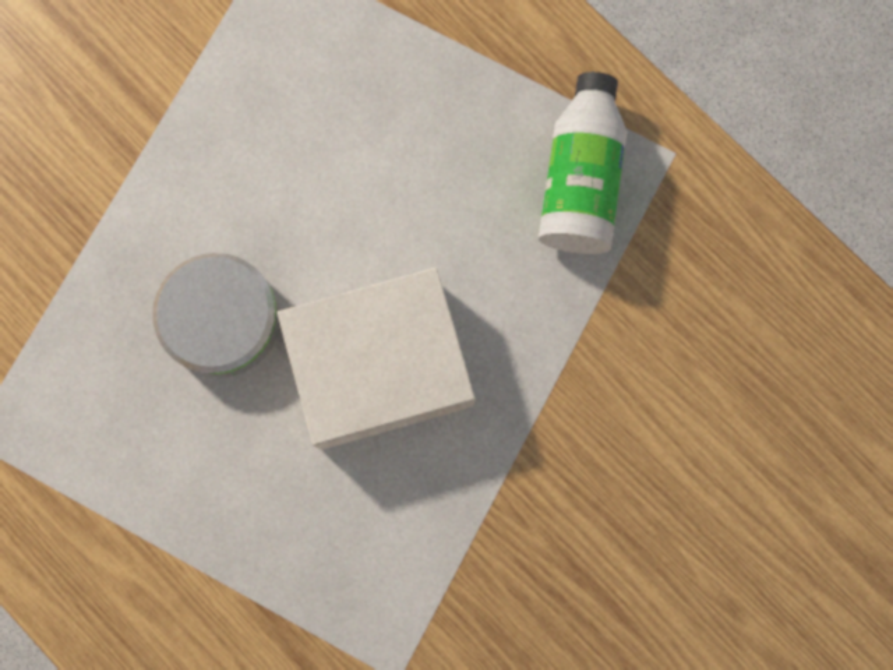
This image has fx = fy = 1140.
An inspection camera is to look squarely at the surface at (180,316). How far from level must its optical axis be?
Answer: 90°.
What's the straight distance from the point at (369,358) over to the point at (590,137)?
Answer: 22 centimetres.
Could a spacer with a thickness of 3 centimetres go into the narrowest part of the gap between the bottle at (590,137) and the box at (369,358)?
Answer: Yes.
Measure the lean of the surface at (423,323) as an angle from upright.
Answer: 90°.
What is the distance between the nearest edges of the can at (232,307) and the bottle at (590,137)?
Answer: 19 centimetres.
